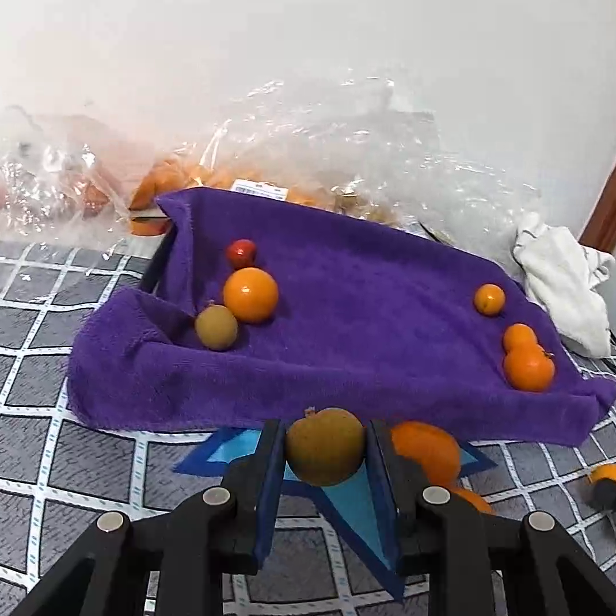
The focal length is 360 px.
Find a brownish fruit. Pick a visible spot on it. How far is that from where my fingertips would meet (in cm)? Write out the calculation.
Where the fingertips would meet: pixel (323, 431), depth ≈ 13.1 cm
Brownish fruit: pixel (216, 327), depth ≈ 18.1 cm
Ahead = object depth − fingertip depth = 18.1 − 13.1 = 5.0 cm
Right of the fingertips ≈ -5.7 cm
Down from the fingertips ≈ -4.1 cm
Total distance = √(ahead² + right² + down²) = √(5.0² + (-5.7)² + (-4.1)²) = 8.6 cm
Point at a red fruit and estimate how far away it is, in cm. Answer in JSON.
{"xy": [240, 253], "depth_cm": 24.4}
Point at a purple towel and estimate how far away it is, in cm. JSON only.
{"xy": [359, 307], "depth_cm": 26.4}
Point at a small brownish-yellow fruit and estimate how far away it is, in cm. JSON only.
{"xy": [324, 446], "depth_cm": 10.6}
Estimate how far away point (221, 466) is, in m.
0.143
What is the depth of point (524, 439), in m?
0.211
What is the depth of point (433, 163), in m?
0.392
